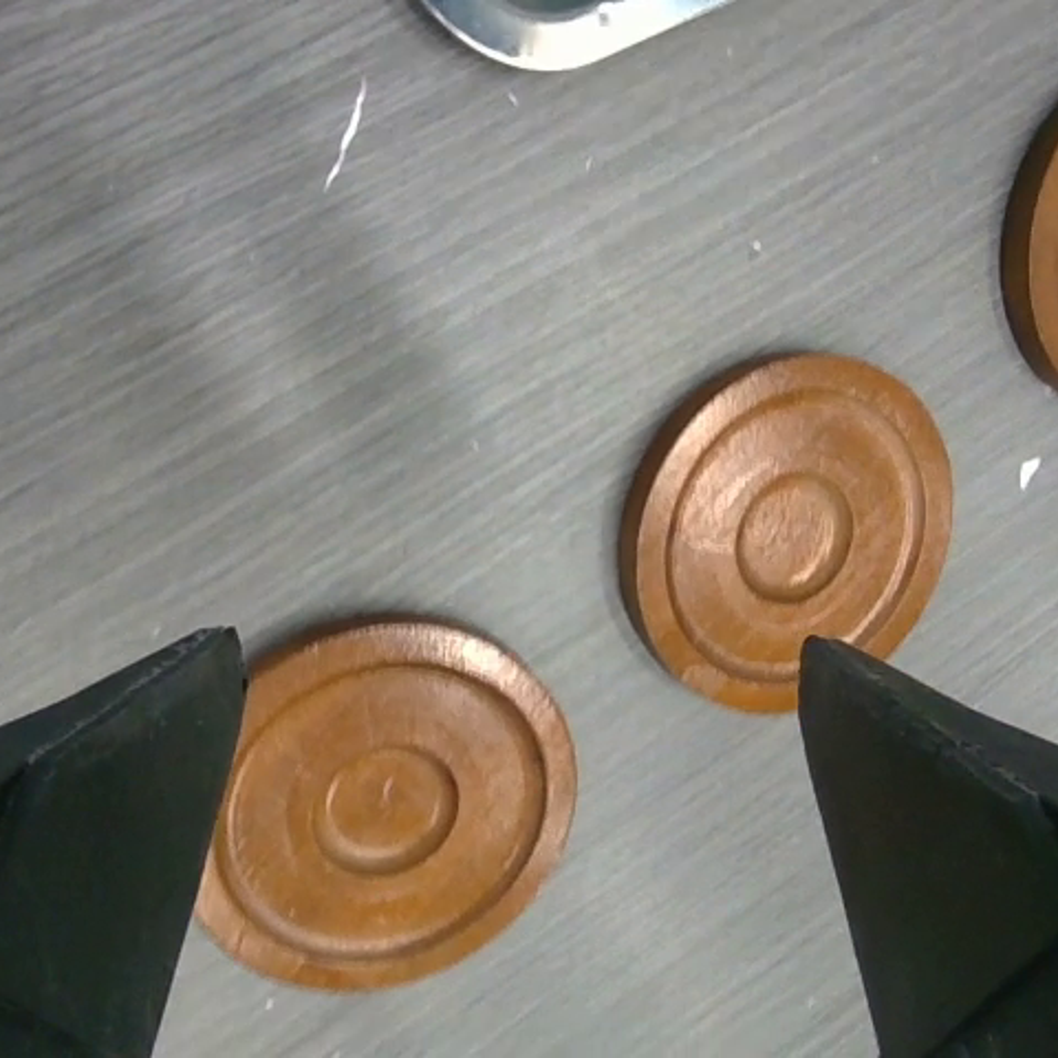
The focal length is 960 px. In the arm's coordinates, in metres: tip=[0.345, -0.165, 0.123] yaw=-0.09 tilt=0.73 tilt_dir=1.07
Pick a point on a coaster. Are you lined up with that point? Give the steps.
Coaster: at (386, 799)
Going straight down, the gripper lands at: (385, 521)
Error right in the image ≈ -0.003 m
Error up in the image ≈ -0.078 m
Image right, in the arm's axes = (cos(yaw), sin(yaw)) = (cos(-0.09), sin(-0.09)) = (0.996, -0.090)
Image up, in the arm's axes = (-sin(yaw), cos(yaw)) = (0.090, 0.996)
Move = error right * image right + error up * image up = -0.003 * (0.996, -0.090) + (-0.078) * (0.090, 0.996) = (-0.010, -0.077) m
New position = tip + move = (0.345, -0.165) + (-0.010, -0.077) = (0.335, -0.242) m
Length of the move = sqrt((-0.010)^2 + (-0.077)^2) = 0.078 m
Lined up (within 0.02 m)? 0.078 >= 0.02, so no
